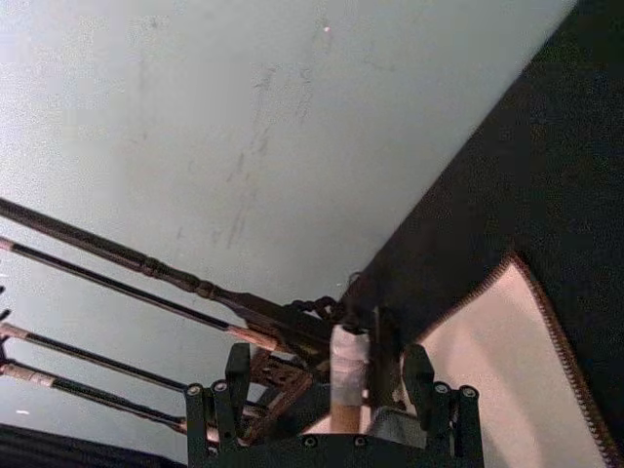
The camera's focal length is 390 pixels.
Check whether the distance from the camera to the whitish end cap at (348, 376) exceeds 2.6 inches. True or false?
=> true
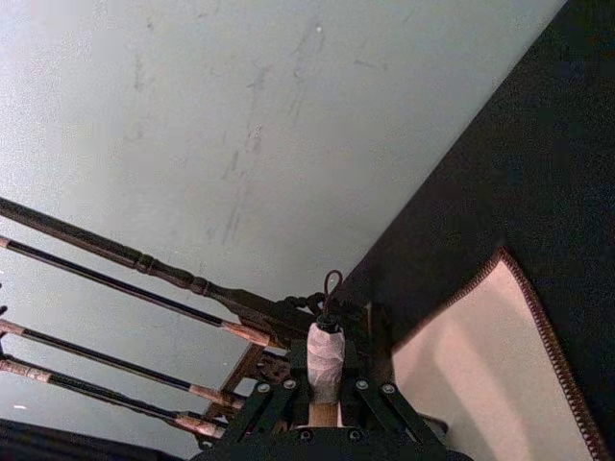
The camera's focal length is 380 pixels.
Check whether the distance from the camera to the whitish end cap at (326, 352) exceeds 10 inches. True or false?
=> false
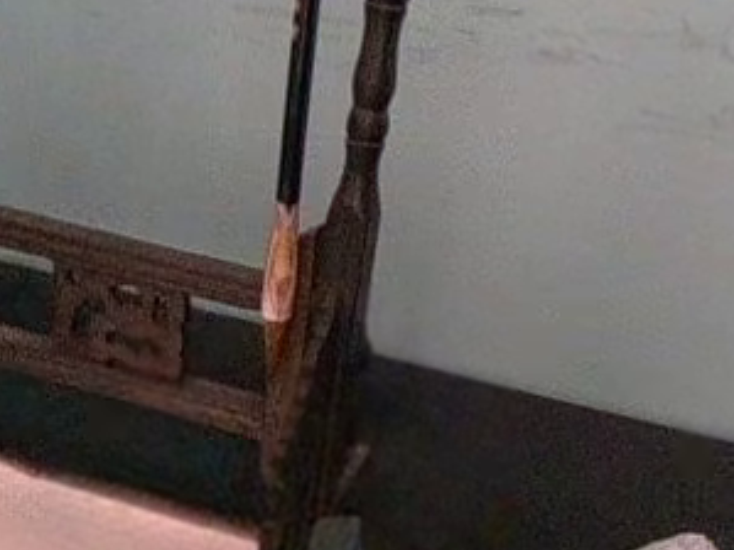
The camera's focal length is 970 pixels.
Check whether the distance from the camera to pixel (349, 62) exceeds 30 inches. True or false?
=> false
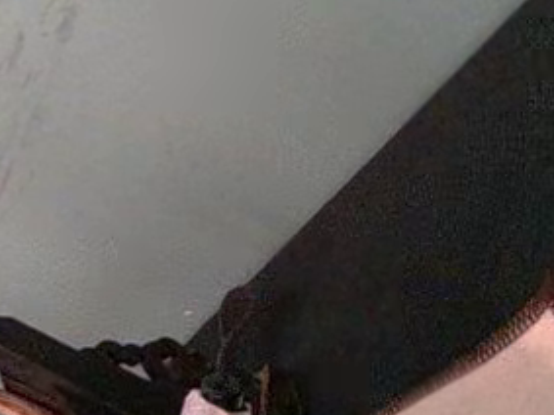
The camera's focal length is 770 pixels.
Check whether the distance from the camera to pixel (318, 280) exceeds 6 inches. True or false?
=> true
